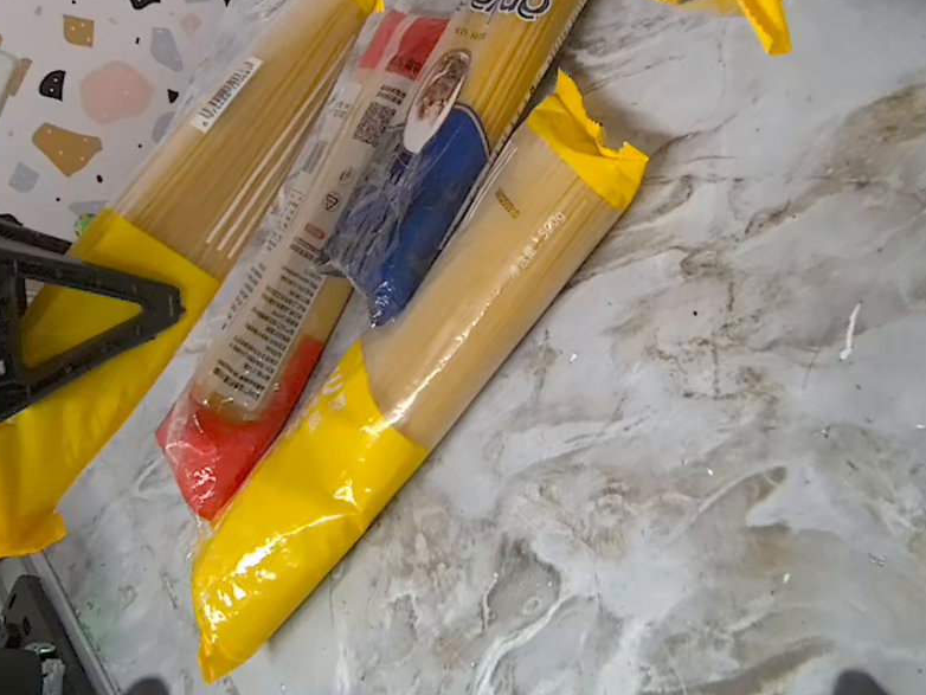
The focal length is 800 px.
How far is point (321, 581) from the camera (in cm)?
37.1
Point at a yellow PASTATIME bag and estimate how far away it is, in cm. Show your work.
Pixel: (332, 473)
Opposite edges: (200, 648), (601, 130)
Apparent size = sqrt((601 - 200)^2 + (648 - 130)^2) = 655 px
Actual size ≈ 28.5 cm
Distance = focal length * actual size / apparent size = 800 * 28.5 / 655 = 34.8 cm
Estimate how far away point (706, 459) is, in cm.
28.0
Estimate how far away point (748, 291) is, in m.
0.292
